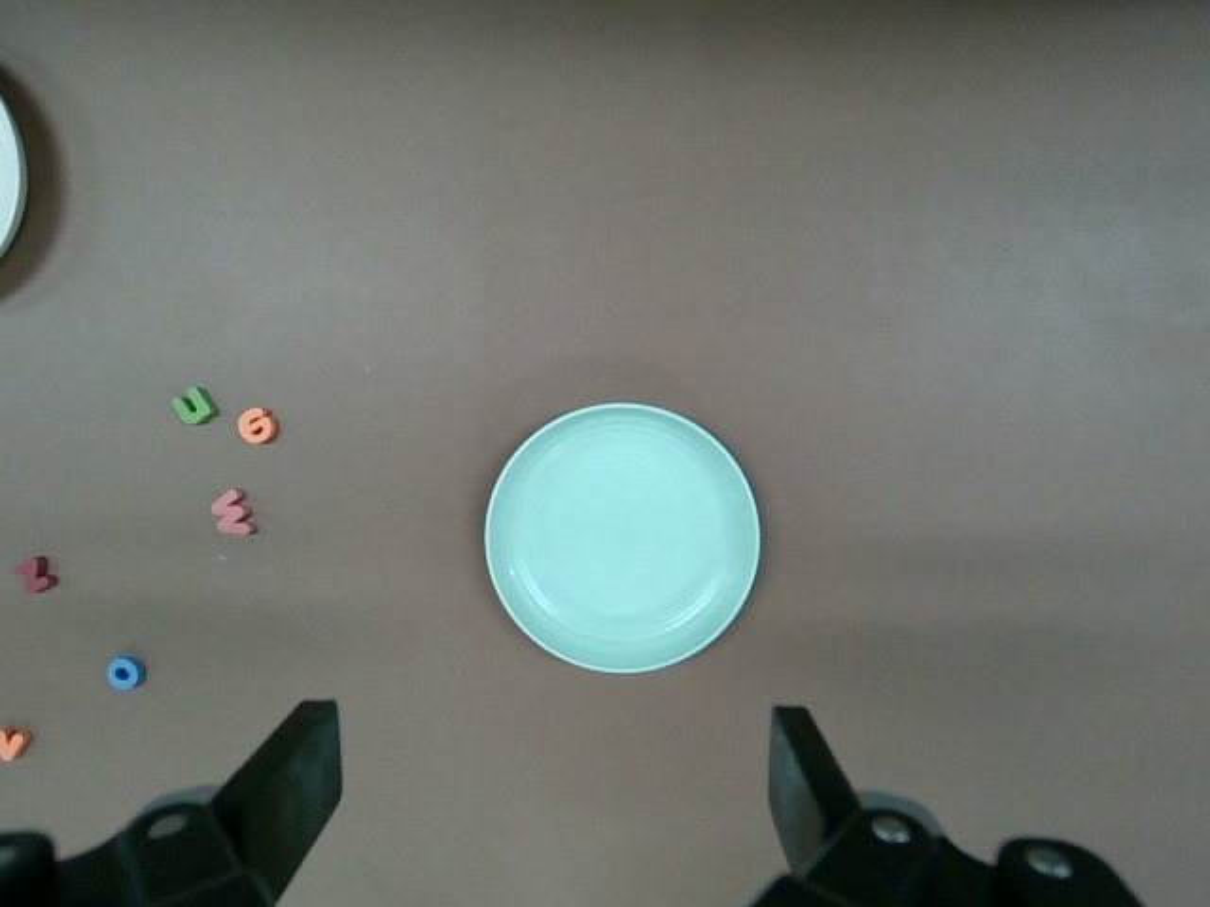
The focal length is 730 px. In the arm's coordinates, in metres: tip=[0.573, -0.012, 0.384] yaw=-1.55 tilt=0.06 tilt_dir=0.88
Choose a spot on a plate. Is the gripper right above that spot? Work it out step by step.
Plate: pixel (624, 524)
Where the gripper would land: (613, 496)
Gap right in the image ~ 0.008 m
Gap up in the image ~ -0.020 m
Image right, in the arm's axes = (cos(yaw), sin(yaw)) = (cos(-1.55), sin(-1.55)) = (0.021, -1.000)
Image up, in the arm's axes = (-sin(yaw), cos(yaw)) = (1.000, 0.021)
Move = gap right * image right + gap up * image up = 0.008 * (0.021, -1.000) + (-0.020) * (1.000, 0.021) = (-0.020, -0.008) m
Goal = tip + move = (0.573, -0.012) + (-0.020, -0.008) = (0.553, -0.020) m
Distance to move = sqrt((-0.020)**2 + (-0.008)**2) = 0.022 m
Lined up (within 0.02 m)? 0.022 >= 0.02, so no
